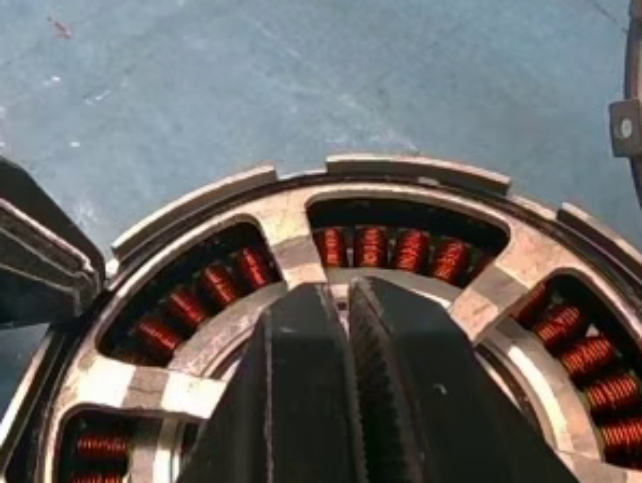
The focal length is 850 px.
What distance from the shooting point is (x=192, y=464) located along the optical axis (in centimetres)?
7.4

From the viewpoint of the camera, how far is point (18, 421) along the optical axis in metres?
0.11

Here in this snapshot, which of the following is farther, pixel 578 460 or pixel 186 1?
pixel 186 1

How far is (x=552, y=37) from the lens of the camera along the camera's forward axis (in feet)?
0.62

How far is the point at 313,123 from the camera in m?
0.18

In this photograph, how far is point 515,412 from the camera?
7.4 centimetres

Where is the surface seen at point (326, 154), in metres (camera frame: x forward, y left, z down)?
(0.175, -0.001, -0.018)

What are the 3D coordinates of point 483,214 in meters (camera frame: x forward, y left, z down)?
(0.124, -0.023, -0.004)

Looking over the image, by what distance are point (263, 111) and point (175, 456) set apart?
0.09 m

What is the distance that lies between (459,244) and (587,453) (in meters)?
0.03

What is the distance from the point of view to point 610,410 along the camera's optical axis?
0.11 metres

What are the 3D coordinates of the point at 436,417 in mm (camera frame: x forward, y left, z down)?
(72, -9, 15)

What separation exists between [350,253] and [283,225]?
13mm

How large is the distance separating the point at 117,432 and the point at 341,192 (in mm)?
47

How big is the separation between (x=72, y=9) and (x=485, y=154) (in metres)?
0.11

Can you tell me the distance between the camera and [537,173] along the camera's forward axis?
6.68 inches

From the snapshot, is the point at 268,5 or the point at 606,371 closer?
the point at 606,371

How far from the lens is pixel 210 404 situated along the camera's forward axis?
4.42 inches

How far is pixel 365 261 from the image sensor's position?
0.429ft

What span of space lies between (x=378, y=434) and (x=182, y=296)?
57 millimetres
